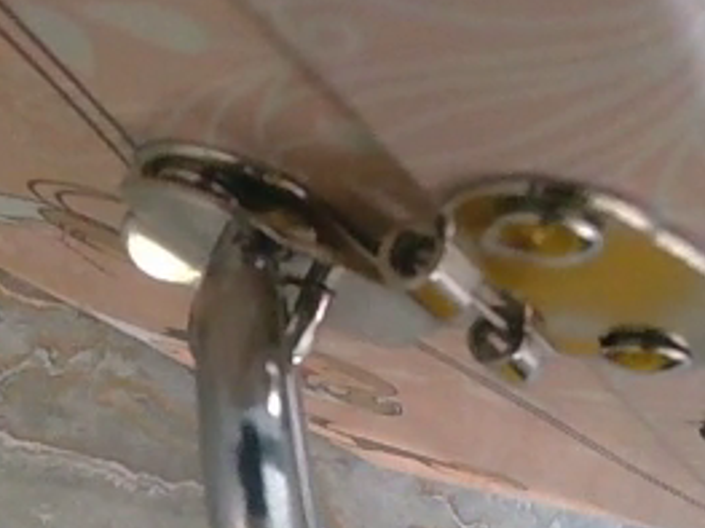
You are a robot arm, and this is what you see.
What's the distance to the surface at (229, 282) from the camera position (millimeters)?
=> 63 mm, roughly.
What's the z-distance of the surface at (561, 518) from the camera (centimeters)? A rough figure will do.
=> Close to 27 cm.
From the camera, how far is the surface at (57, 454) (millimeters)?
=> I'd estimate 129 mm.
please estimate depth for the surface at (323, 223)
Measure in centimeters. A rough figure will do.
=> Its depth is about 6 cm.
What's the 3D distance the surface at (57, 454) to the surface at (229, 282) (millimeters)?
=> 75 mm
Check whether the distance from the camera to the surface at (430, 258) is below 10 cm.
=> Yep.
